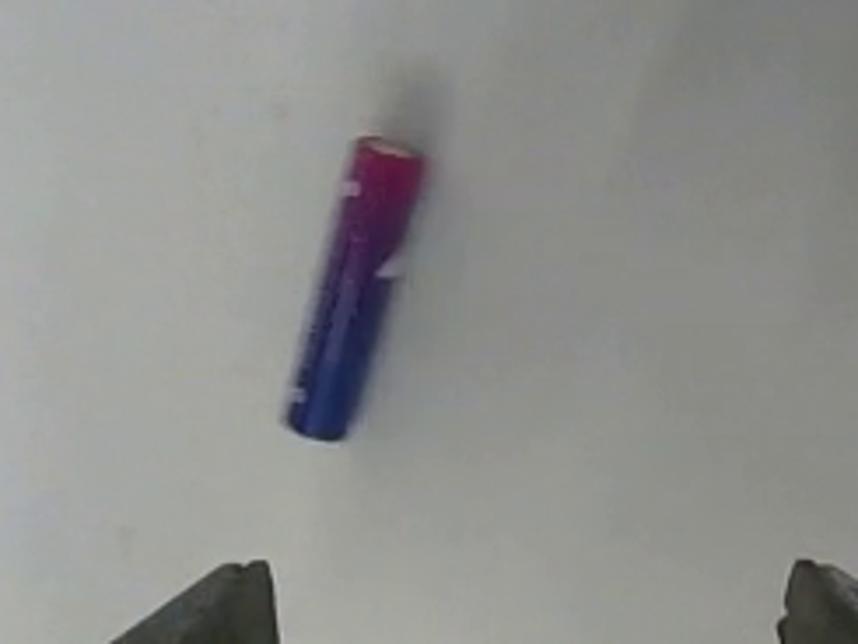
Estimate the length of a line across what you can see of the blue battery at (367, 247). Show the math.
True span ~ 4.4 cm
Endpoints: (318, 440), (394, 141)
Span in pixels = sqrt((394 - 318)**2 + (440 - 141)**2) = 309 px
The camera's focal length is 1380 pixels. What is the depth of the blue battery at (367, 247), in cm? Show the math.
Depth = focal length * true span / span in pixels = 1380 * 4.4 / 309 = 19.7 cm
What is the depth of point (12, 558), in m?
0.247
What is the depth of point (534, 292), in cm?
18.5
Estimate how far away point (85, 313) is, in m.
0.226
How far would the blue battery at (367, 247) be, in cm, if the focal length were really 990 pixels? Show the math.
Depth = focal length * true span / span in pixels = 990 * 4.4 / 309 = 14.1 cm
